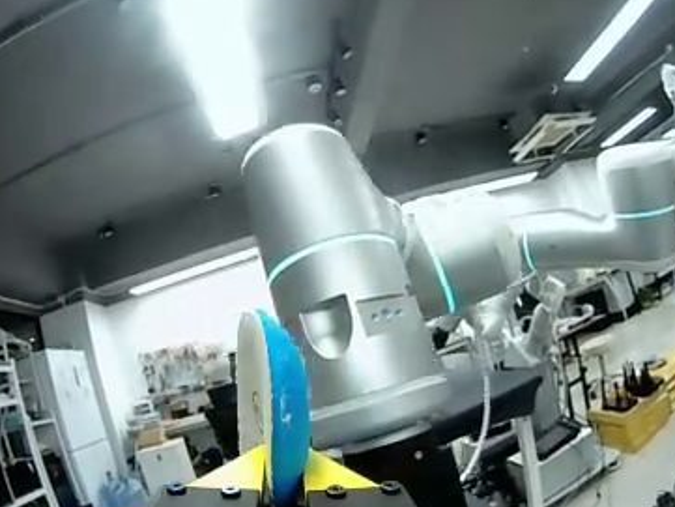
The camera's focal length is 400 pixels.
As seen in the photo, which lies farther from the camera: the surface at (163,242) or the surface at (187,88)? -> The surface at (163,242) is the farther one.
What depth does the camera see the surface at (156,446) at in cm? -> The camera is 347 cm from the surface at (156,446).
Along the viewing direction, how far away is the surface at (401,195) in cm? -> Maybe 498 cm.
If I'm looking through this camera, how far away is the surface at (537,315) in cm? -> Close to 173 cm.
